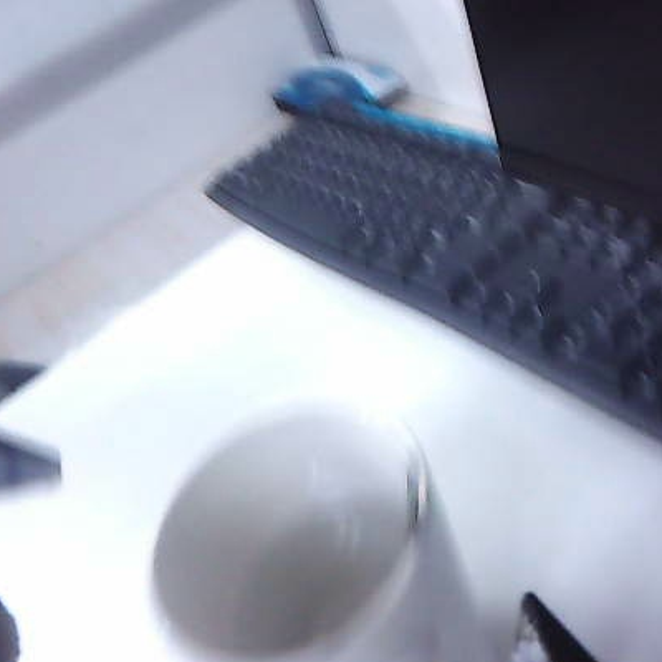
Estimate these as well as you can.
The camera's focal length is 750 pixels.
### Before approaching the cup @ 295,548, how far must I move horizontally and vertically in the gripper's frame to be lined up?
left by 8 mm; down by 127 mm

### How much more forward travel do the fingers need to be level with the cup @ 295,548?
120 mm

